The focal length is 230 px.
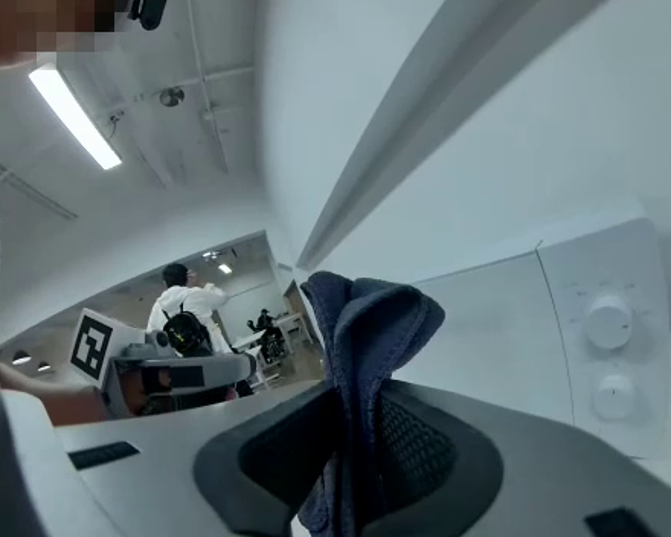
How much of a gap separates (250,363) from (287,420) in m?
0.154

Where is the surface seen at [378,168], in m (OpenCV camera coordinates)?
(0.189, -0.446, 0.962)

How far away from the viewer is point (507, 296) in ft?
0.641

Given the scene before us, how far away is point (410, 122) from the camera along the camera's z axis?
27.18 inches

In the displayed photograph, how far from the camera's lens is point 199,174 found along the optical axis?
3006 mm

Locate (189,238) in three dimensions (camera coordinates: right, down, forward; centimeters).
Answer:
(-194.4, -38.8, 282.3)

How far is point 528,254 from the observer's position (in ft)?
0.535

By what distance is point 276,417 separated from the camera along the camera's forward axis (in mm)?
69

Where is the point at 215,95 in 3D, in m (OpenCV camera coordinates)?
(-1.175, -1.638, 1.780)

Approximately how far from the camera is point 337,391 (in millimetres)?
92

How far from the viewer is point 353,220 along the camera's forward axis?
1385 mm

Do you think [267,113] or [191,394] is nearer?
[191,394]

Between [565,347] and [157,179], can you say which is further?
[157,179]

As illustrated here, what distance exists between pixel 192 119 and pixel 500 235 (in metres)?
3.099

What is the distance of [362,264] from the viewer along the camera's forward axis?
150.6cm

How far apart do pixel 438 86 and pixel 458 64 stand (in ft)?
0.299

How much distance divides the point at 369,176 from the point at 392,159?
20.1 centimetres

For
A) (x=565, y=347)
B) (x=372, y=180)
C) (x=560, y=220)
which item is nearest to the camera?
(x=565, y=347)

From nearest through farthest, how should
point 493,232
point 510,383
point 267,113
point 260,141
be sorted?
point 510,383
point 493,232
point 267,113
point 260,141

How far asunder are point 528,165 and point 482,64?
0.924ft

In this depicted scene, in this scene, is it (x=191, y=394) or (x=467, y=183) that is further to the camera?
(x=467, y=183)

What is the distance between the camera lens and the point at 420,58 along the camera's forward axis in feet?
1.393

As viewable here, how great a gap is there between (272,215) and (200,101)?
66.42 inches
